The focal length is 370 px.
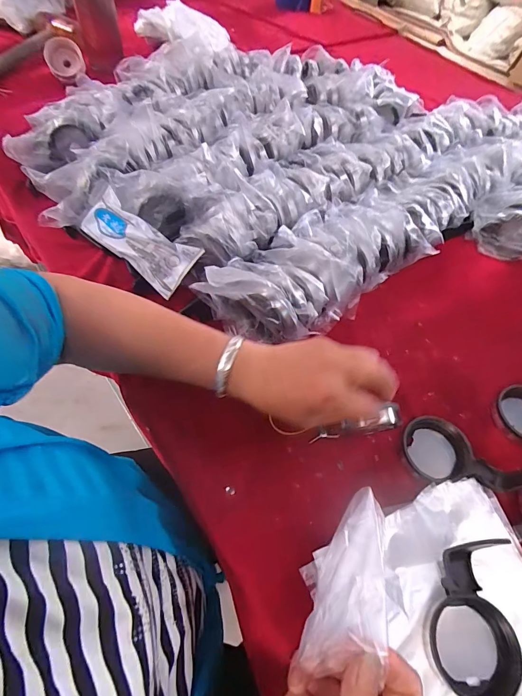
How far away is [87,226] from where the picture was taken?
1.649ft

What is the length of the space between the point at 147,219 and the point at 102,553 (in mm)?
404

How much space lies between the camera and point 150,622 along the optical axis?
270mm

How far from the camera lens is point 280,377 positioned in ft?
1.007

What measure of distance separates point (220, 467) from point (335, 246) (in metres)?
0.301

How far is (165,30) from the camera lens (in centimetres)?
89.3

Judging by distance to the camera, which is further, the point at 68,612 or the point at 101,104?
the point at 101,104

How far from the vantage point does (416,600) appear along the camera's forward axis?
0.328m

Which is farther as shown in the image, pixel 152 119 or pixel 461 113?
pixel 461 113

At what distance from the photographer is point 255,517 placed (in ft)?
1.196

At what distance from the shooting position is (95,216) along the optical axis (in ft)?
1.626

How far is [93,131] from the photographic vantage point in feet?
1.941

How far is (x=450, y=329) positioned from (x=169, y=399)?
0.393 meters

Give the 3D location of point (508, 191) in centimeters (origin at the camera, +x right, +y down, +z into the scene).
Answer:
(41.4, -26.1, 61.6)

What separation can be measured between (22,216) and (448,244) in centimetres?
70.7

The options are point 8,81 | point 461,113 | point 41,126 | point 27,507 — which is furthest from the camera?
point 8,81

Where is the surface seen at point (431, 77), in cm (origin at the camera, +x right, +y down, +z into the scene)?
(53.7, -85.3, 116.2)

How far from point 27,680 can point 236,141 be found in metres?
0.645

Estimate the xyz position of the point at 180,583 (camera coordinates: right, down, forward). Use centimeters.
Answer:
(-7.4, 21.5, 33.7)

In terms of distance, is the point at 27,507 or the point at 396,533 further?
the point at 396,533

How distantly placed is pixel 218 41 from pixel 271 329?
0.815 m

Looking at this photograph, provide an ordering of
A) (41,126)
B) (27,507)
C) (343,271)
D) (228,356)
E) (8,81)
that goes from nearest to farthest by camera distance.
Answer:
(27,507) → (228,356) → (343,271) → (41,126) → (8,81)

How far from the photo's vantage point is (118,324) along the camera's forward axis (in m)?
0.348
